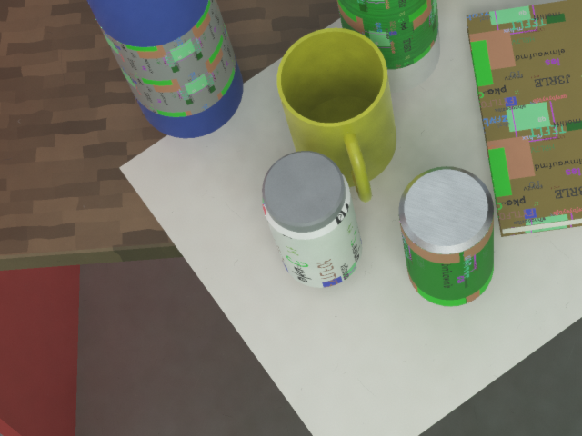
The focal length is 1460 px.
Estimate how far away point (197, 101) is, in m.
1.146
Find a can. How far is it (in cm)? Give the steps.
Location: (447, 235)
Edge pixels: (402, 236), (493, 236)
Apparent size = 493 - 402 = 91 px
Actual size ≈ 6.4 cm
Distance = focal length × actual size / apparent size = 1460 × 6.4 / 91 = 102.7 cm
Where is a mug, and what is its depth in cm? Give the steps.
Location: (336, 94)
Edge pixels: (288, 123), (392, 108)
Apparent size = √((392 - 288)² + (123 - 108)²) = 105 px
Actual size ≈ 8.0 cm
Distance = focal length × actual size / apparent size = 1460 × 8.0 / 105 = 111.2 cm
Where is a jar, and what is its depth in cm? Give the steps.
Location: (312, 218)
Edge pixels: (272, 232), (353, 205)
Apparent size = √((353 - 272)² + (232 - 205)²) = 85 px
Actual size ≈ 6.1 cm
Distance = focal length × actual size / apparent size = 1460 × 6.1 / 85 = 104.8 cm
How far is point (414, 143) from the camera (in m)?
1.173
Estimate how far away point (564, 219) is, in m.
1.114
